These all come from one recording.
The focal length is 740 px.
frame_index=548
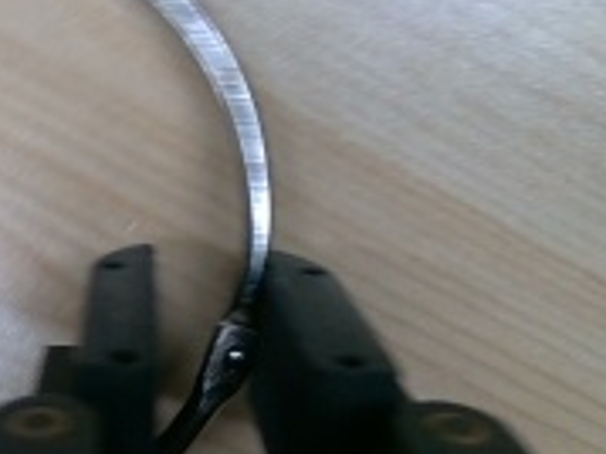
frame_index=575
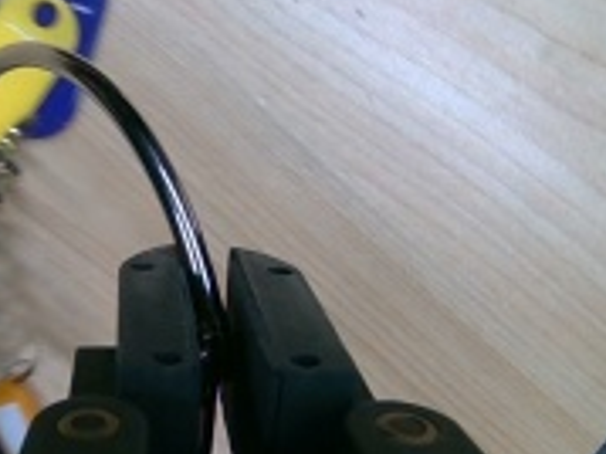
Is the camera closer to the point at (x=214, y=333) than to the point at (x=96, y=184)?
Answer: Yes.
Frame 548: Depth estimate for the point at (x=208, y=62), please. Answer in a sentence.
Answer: The distance from the camera to the point at (x=208, y=62) is 4.0 in.
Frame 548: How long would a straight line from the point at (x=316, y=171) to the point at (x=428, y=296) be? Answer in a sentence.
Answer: In the real scene, the point at (x=316, y=171) and the point at (x=428, y=296) are separated by 1.0 in, point to point.
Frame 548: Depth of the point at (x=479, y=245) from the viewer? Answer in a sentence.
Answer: From the lens, the point at (x=479, y=245) is about 4.6 in away.
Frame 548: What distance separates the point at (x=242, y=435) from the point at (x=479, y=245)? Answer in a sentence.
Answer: Taking depth into account, the point at (x=242, y=435) and the point at (x=479, y=245) are 1.8 in apart.
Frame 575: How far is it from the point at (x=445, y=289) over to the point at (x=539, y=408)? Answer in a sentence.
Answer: The direct distance between the point at (x=445, y=289) and the point at (x=539, y=408) works out to 1.9 in.
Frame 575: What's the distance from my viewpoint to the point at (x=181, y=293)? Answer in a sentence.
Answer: Looking through the camera, the point at (x=181, y=293) is about 3.8 in away.
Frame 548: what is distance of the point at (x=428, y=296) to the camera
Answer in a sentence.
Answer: The point at (x=428, y=296) has a depth from the camera of 4.5 in.
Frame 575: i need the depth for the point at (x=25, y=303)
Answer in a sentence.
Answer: The point at (x=25, y=303) sits 7.4 in from the camera.
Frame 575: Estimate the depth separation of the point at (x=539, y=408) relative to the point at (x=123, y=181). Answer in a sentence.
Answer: The point at (x=539, y=408) sits deeper in the scene than the point at (x=123, y=181), by 1.6 in.
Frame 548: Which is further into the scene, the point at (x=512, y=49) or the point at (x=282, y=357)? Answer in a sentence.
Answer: Between the point at (x=512, y=49) and the point at (x=282, y=357), the one lying at greater depth is the point at (x=512, y=49).
